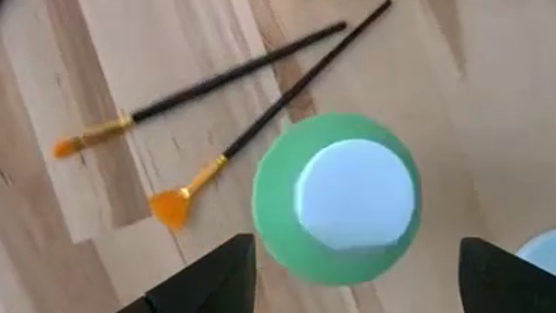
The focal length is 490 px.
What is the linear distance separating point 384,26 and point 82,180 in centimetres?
18.9

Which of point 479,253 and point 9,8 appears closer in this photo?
point 479,253

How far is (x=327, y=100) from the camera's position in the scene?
0.914ft

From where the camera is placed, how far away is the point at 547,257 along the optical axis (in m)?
0.27

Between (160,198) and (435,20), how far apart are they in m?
0.19

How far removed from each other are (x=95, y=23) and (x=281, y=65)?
0.10m

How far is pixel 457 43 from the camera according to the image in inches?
11.22

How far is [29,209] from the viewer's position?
26.7cm

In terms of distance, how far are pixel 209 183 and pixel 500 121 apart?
6.83 inches

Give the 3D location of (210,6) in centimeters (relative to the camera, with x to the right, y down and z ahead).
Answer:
(-3.7, -8.3, 28.2)

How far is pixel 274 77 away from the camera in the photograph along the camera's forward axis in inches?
10.97

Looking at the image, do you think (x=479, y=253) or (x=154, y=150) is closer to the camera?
(x=479, y=253)

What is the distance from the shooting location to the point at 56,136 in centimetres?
27.2

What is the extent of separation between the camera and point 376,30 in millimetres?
284

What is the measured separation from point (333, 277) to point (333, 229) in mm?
25

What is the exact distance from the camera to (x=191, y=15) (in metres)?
0.28

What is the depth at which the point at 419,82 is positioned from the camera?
28.2cm

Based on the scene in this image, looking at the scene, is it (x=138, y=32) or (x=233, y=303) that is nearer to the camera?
(x=233, y=303)

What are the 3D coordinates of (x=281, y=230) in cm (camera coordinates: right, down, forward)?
(0.1, 2.1, 13.5)

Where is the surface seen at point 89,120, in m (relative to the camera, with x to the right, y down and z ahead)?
(-0.101, -0.019, 0.273)

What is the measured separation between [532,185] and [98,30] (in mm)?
262
